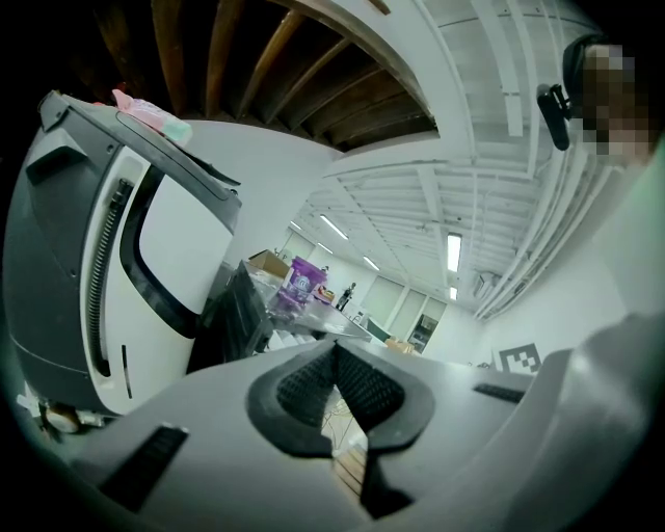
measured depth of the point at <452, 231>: 1.98 m
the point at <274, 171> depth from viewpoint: 1.47 m
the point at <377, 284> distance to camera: 5.34 m
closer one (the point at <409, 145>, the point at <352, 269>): the point at <409, 145>
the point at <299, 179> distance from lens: 1.69 m
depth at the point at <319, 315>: 0.63 m
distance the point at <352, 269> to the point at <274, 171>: 4.64 m
